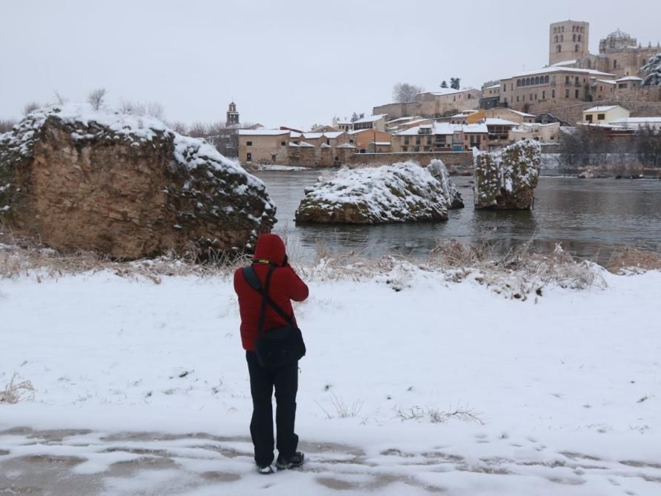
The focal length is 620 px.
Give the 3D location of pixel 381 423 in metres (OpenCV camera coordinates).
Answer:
(0.39, 1.35, 4.79)

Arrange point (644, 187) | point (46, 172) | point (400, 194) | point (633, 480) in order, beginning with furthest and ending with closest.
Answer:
point (644, 187) > point (400, 194) > point (46, 172) > point (633, 480)

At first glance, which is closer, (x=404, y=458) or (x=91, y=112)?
(x=404, y=458)

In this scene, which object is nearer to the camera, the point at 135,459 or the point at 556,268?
the point at 135,459

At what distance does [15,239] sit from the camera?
12.1 metres

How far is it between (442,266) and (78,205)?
7.44m

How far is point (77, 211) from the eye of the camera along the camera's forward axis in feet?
41.8

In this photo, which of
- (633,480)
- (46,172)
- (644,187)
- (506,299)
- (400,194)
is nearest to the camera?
(633,480)

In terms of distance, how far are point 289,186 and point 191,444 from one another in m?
43.6

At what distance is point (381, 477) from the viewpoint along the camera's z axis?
3.85 metres

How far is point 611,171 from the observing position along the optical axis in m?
63.1

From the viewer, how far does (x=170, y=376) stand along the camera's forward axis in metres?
5.89

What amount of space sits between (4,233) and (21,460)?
9455 mm

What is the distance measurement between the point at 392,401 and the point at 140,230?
8885mm

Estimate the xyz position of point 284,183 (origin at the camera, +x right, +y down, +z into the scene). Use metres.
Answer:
(-3.82, -5.36, 51.78)

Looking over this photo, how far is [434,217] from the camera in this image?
27.1m

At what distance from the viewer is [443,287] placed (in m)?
9.11

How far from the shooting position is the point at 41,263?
32.7ft

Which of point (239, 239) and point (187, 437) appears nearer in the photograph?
point (187, 437)

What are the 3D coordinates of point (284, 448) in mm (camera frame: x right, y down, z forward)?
(-295, 1281, 4002)

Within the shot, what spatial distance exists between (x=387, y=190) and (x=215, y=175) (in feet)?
45.8

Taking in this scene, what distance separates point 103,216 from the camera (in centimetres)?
1278

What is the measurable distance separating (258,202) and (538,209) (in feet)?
69.1
